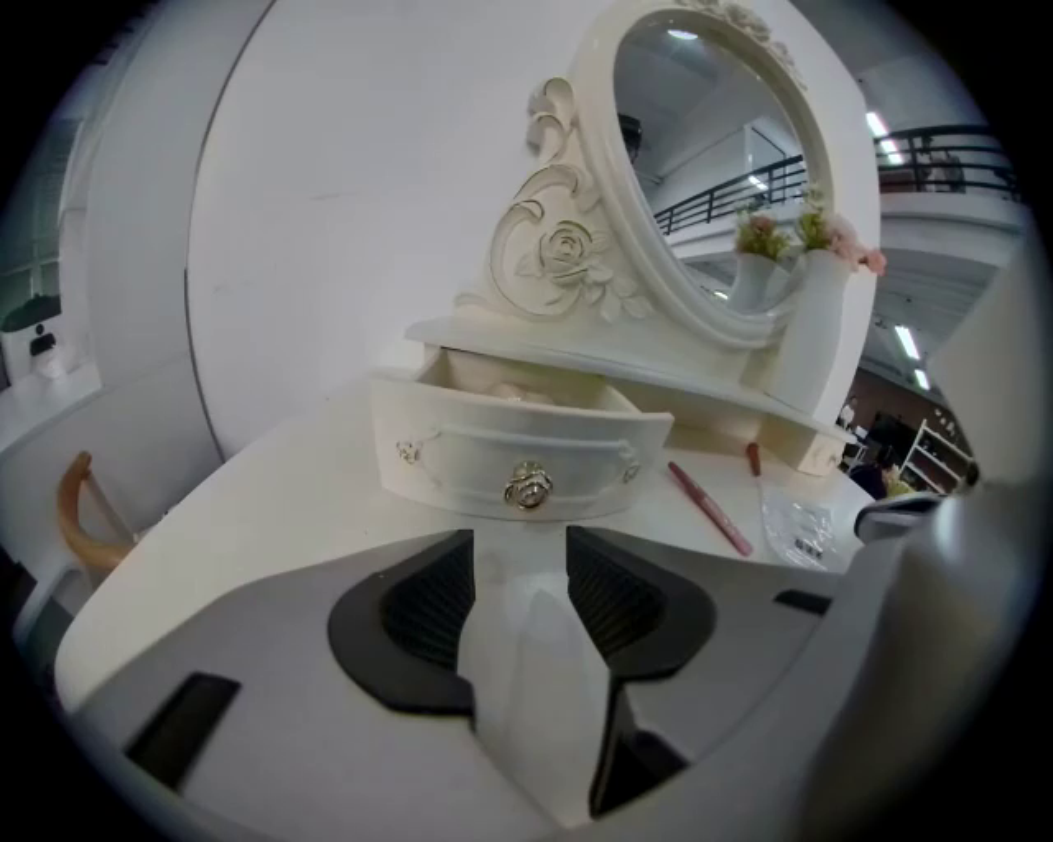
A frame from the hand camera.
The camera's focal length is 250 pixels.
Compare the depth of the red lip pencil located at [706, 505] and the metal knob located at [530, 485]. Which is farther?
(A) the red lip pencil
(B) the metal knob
(A) the red lip pencil
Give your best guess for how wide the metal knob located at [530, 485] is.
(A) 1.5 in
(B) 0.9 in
(B) 0.9 in
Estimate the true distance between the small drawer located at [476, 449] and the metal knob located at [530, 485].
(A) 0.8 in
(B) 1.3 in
(B) 1.3 in
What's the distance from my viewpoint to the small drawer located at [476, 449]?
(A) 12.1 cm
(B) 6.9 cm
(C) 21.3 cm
(A) 12.1 cm
